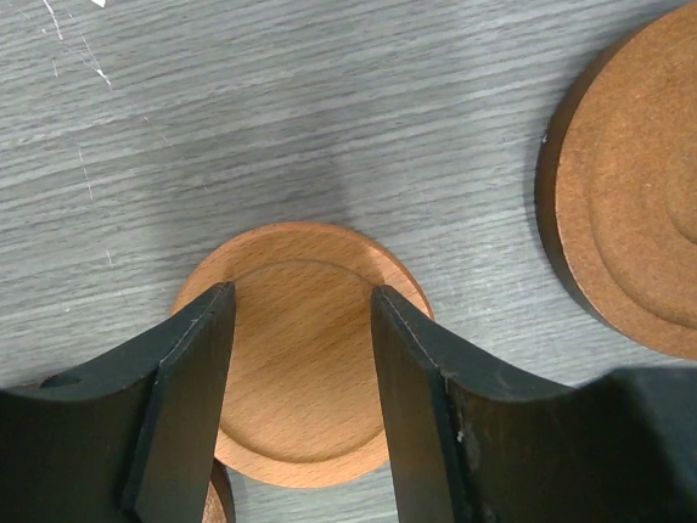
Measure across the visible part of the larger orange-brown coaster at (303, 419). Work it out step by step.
Actual span ≈ 8.7 cm
Edge pixels: (252, 476), (328, 225)
Apparent span = √((328 - 252)² + (476 - 225)²) = 262 px
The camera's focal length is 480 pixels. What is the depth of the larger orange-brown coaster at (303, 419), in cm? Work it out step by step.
Depth = focal length × actual span / apparent span = 480 × 8.7 / 262 = 15.9 cm
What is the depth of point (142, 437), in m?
0.070
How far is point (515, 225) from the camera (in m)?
0.154
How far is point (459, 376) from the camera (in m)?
0.074
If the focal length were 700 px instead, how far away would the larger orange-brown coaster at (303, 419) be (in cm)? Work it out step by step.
Depth = focal length × actual span / apparent span = 700 × 8.7 / 262 = 23.2 cm
